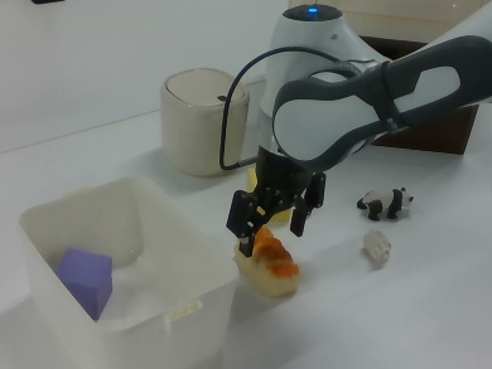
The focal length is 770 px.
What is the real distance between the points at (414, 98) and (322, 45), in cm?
17.9
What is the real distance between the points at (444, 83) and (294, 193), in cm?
36.0
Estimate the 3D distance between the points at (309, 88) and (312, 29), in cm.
10.3
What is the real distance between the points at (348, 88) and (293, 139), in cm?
8.2
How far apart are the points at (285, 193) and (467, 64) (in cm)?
38.6
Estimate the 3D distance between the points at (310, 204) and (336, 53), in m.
0.277
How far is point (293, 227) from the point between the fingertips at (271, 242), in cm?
4.4
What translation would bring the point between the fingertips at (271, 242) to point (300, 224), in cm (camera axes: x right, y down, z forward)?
4.1, -2.4, 0.9
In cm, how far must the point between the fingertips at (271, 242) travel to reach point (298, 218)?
5.0
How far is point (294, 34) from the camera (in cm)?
85.9
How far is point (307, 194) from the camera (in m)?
1.076
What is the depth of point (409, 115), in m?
0.721
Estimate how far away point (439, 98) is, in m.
0.700
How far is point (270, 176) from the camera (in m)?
0.967
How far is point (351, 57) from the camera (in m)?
0.850
